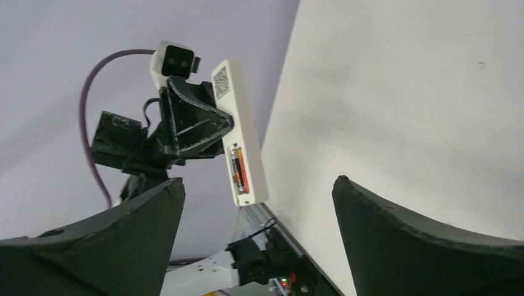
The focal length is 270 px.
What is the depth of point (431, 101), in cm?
36.2
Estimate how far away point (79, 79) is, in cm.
60.0
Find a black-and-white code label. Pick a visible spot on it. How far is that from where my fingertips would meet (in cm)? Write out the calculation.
Where the fingertips would meet: at (256, 179), depth ≈ 14.9 cm
Black-and-white code label: at (220, 79), depth ≈ 27.1 cm
Forward = object depth - fingertip depth = 27.1 - 14.9 = 12.2 cm
Right of the fingertips ≈ -3.7 cm
Down from the fingertips ≈ -8.7 cm
Straight-line distance = √(forward² + right² + down²) = √(12.2² + (-3.7)² + (-8.7)²) = 15.4 cm
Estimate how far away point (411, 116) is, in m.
0.386
